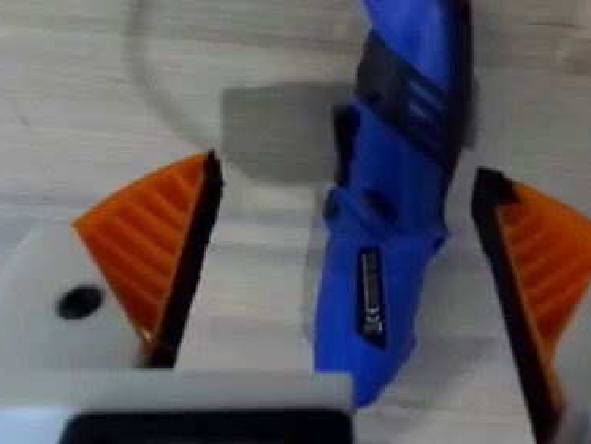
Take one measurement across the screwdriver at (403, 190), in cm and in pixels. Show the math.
Actual span ≈ 4.6 cm
Edge pixels: (336, 179), (445, 197)
Apparent span = √((445 − 336)² + (197 − 179)²) = 110 px
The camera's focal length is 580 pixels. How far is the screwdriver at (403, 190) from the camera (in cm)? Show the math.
Distance = focal length × actual span / apparent span = 580 × 4.6 / 110 = 24.3 cm
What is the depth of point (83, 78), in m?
0.261
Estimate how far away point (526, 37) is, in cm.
24.7
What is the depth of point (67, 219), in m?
0.288
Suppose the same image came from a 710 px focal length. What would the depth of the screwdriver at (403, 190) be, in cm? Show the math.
Distance = focal length × actual span / apparent span = 710 × 4.6 / 110 = 29.7 cm
